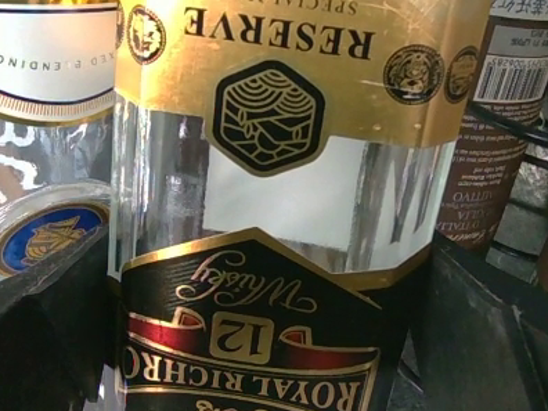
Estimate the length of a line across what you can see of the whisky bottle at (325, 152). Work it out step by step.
Physical span ≈ 6.0 cm
Edge pixels: (115, 145), (448, 157)
Span in pixels = √((448 − 115)² + (157 − 145)²) = 333 px
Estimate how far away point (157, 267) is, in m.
0.114
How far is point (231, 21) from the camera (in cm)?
9.3
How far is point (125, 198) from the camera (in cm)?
11.4
